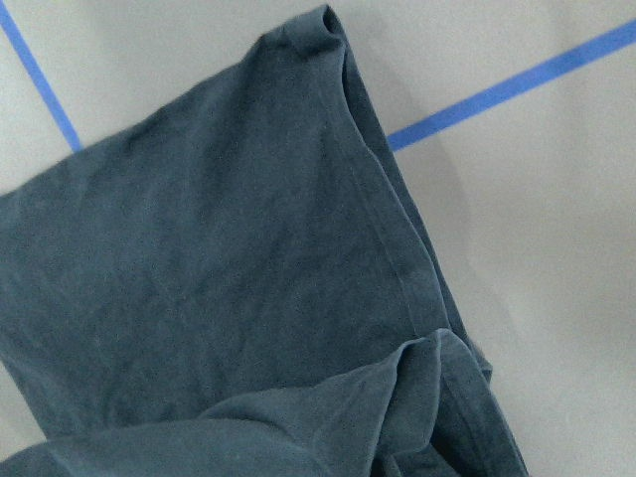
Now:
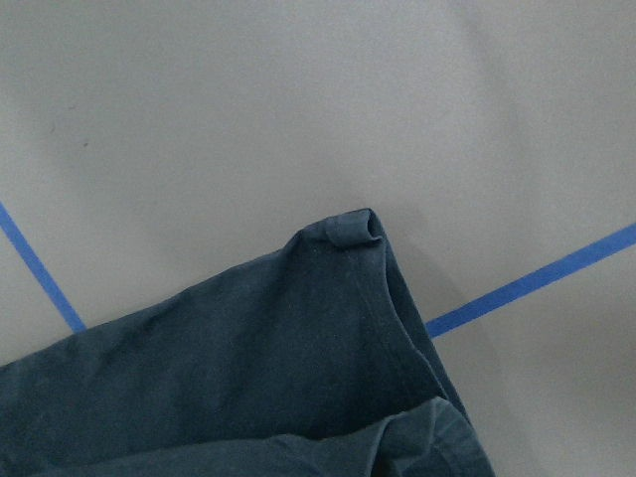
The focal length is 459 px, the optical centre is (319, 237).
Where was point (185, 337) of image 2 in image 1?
[162, 155]
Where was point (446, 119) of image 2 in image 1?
out of view
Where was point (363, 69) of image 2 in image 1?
out of view
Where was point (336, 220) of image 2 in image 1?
[297, 25]
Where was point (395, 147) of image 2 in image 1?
out of view
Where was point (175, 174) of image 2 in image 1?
out of view
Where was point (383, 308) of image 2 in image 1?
[343, 117]
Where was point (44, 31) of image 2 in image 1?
out of view
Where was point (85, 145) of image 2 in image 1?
out of view
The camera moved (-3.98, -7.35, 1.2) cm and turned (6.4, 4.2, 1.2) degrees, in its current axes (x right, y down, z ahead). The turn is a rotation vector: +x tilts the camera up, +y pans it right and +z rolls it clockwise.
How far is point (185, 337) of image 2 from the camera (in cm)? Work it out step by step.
Match in image 1: (162, 155)
Lens distortion: small
With the camera's turn undone = (162, 155) rotated by (-6.4, -4.2, -1.2) degrees = (125, 209)
Parallax in y = 209 - 337 = -128 px
Pixels from centre = 209 - 237 = -28 px
Depth = (focal length · move down - pixels from centre · move ahead) / parallax = (459 · (-7.35) - (-28) · 1.2) / (-128) = (-3373.65 - (-33.6)) / (-128) = -3340.05 / (-128) = 26.1 cm
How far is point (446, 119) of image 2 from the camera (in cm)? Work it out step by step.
Match in image 1: out of view, so can't triangulate
Depth ≈ 22.7 cm
